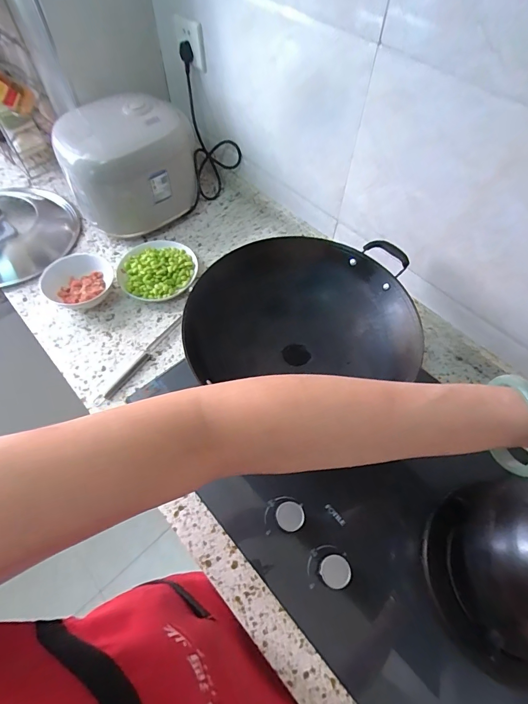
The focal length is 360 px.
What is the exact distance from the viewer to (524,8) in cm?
37.9

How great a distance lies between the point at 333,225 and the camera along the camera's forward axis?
0.78 m

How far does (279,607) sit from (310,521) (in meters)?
0.38

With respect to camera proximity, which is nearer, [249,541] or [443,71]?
[443,71]

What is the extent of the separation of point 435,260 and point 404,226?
82 mm

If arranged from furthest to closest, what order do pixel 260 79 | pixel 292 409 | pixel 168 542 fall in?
1. pixel 168 542
2. pixel 260 79
3. pixel 292 409

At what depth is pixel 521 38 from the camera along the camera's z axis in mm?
393

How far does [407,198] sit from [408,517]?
0.68 meters

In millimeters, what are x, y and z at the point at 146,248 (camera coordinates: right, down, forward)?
(-258, -228, 802)

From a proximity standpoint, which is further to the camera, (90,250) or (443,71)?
(90,250)

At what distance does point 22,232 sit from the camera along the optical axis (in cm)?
85.0

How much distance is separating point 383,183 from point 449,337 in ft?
1.01

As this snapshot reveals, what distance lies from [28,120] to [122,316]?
604mm

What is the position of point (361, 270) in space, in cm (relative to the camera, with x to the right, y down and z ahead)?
(16.8, -14.0, 62.8)

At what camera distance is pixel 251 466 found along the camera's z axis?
262 millimetres

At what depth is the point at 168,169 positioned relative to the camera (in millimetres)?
759

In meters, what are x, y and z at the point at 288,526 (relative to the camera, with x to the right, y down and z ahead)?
(0.034, 0.242, 0.506)

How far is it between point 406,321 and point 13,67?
3.188ft

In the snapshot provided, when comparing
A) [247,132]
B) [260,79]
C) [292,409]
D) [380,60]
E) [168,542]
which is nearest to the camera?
[292,409]

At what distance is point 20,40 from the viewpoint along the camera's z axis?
756 millimetres

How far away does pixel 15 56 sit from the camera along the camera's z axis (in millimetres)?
790

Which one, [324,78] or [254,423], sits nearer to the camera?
[254,423]

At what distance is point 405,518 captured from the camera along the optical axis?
2.741 feet
